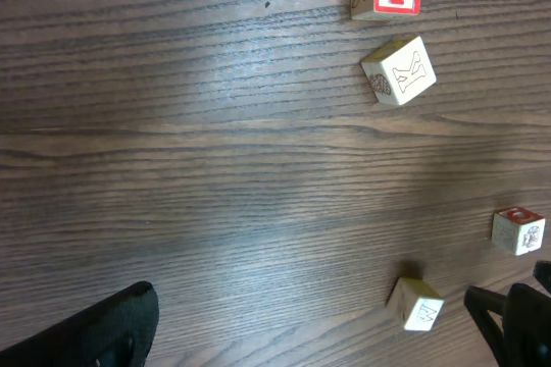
The width across the pale block at pixel <398, 67> works out to 39 mm.
A grasp on the small cube at pixel <416, 302> requires a jaw opening of about 39 mm.
Comparing how far the pale block at pixel <398, 67> and the small cube at pixel <416, 302> are from the camera, the nearer is the pale block.
The straight-line distance between the small cube at pixel <416, 302> and the pale block at pixel <398, 67> is 178 mm.
